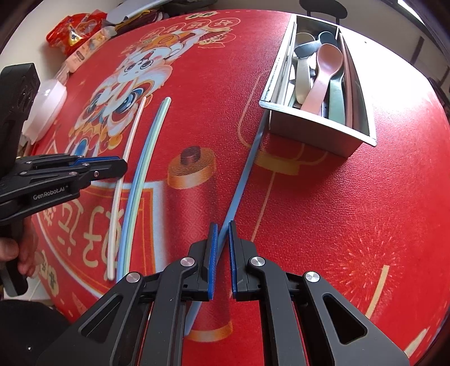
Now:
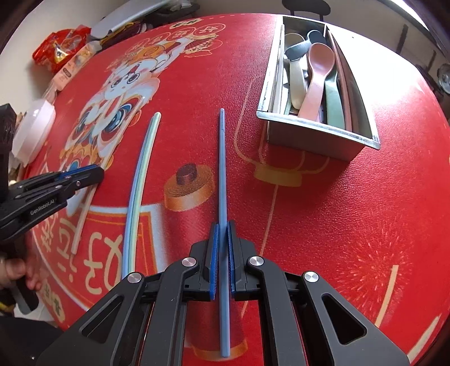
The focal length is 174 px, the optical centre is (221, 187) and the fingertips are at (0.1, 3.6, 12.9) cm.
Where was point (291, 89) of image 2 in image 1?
[296, 85]
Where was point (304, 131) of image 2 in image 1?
[304, 123]
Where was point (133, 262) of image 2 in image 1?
[131, 235]
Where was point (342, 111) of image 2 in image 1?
[344, 109]
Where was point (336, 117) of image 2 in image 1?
[337, 114]
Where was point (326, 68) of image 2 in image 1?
[333, 68]
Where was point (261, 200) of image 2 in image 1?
[258, 185]
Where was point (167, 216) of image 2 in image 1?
[169, 192]
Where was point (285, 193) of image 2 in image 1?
[282, 180]
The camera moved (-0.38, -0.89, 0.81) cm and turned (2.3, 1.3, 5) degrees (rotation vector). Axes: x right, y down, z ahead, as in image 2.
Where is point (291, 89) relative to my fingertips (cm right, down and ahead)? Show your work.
Match in image 1: (296, 85)
Lens distortion: too large to triangulate
Depth by eye ≈ 14.3 cm
Right of the camera ≈ 6.9 cm
Down from the camera ≈ -9.7 cm
From the fingertips = (right, down, depth) - fingertips = (6.9, -9.7, 14.3) - (0.1, 3.6, 12.9) = (6.8, -13.3, 1.4) cm
Between the fingers? no
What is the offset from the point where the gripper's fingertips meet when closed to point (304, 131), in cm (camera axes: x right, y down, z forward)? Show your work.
Match in image 1: (304, 123)
Lens distortion: noticeable, but triangulation still works here
Without the rotation = (304, 123) rotated by (-2.3, -1.3, -5) degrees = (293, 125)
Shift in x = 293 - 304 = -11 px
Pixels from centre = 293 - 221 = 72 px
Depth = (focal length * move right - pixels from centre * move ahead) / shift = (174 * (-0.38) - 72 * 0.81) / (-11) = (-66.12 - 58.32) / (-11) = -124.44 / (-11) = 11.3 cm
Right of the camera ≈ 6.1 cm
Down from the camera ≈ -4.1 cm
From the fingertips = (right, down, depth) - fingertips = (6.1, -4.1, 11.3) - (0.1, 3.6, 12.9) = (6.0, -7.7, -1.6) cm
Between the fingers? no
